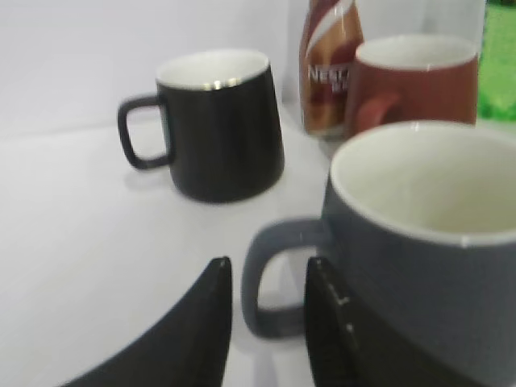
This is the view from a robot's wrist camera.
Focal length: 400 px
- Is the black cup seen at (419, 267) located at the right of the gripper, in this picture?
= yes
